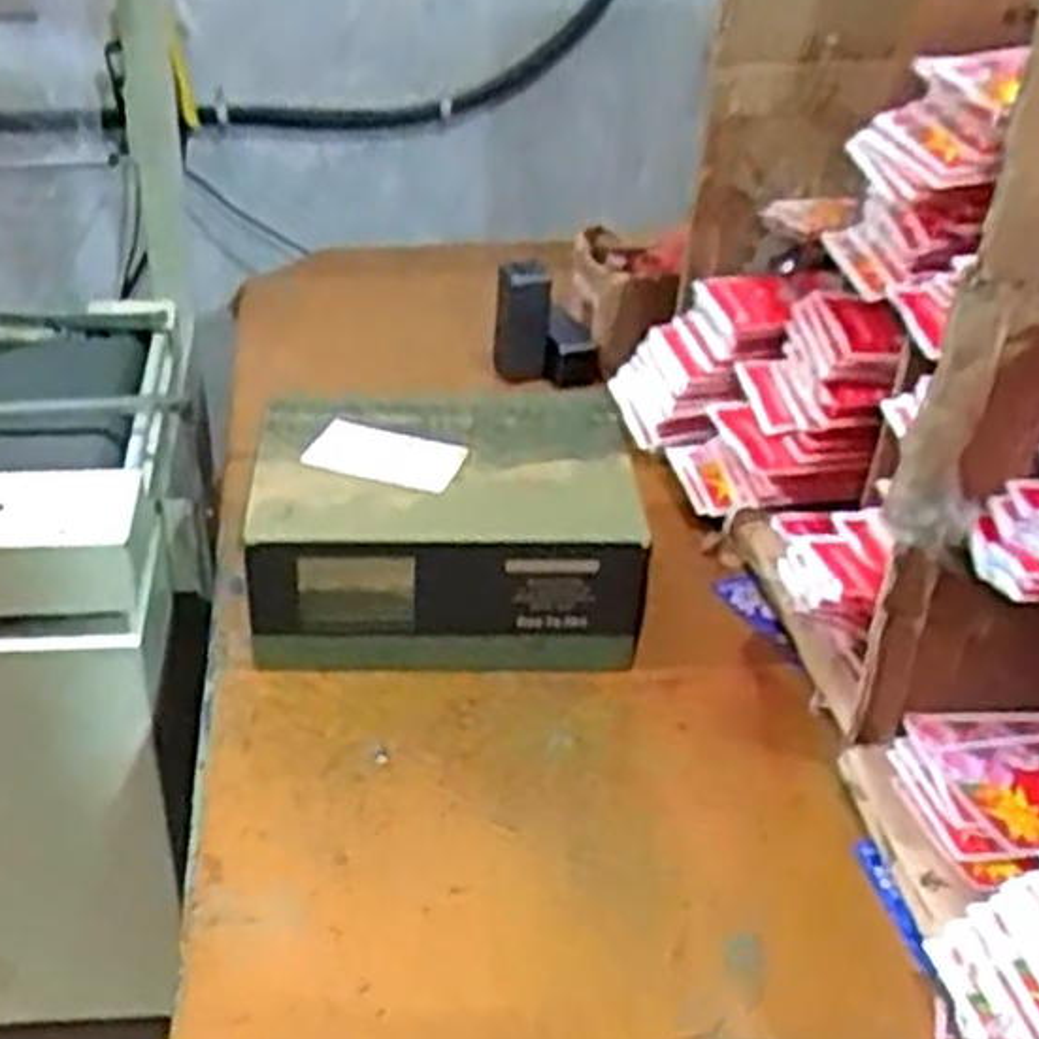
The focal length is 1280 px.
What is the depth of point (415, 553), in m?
1.062
